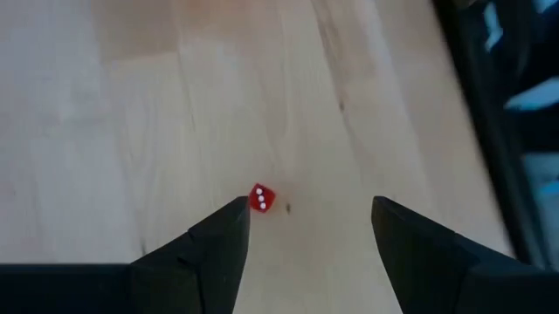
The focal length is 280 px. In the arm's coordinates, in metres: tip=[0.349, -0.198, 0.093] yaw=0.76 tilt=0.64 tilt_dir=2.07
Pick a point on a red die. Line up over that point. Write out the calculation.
Red die: at (263, 195)
Spot straight below the gripper: (272, 222)
Gap right in the image ≈ -0.008 m
Gap up in the image ≈ 0.017 m
Image right, in the arm's axes = (cos(yaw), sin(yaw)) = (cos(0.76), sin(0.76)) = (0.725, 0.689)
Image up, in the arm's axes = (-sin(yaw), cos(yaw)) = (-0.689, 0.725)
Move = gap right × image right + gap up × image up = -0.008 × (0.725, 0.689) + 0.017 × (-0.689, 0.725) = (-0.018, 0.007) m
Target = tip + move = (0.349, -0.198) + (-0.018, 0.007) = (0.331, -0.191) m
Length of the move = √((-0.018)² + 0.007²) = 0.019 m
Already lined up (within 0.02 m)? 0.019 < 0.02, so yes
